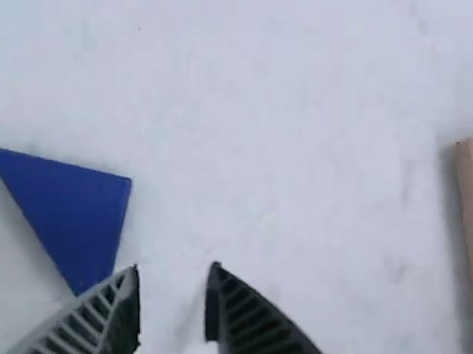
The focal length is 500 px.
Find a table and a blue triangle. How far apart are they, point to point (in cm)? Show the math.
Table: at (280, 41), depth ~ 16.2 cm
Blue triangle: at (66, 206), depth ~ 14.9 cm
Difference across the image ~ 8.5 cm
Depth difference = 16.2 - 14.9 = 1.3 cm
Total distance = sqrt(difference across the image**2 + depth difference**2) = sqrt(8.5**2 + 1.3**2) = 8.6 cm
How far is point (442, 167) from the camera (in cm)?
16.2
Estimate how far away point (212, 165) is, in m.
0.159
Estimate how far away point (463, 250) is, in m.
0.162
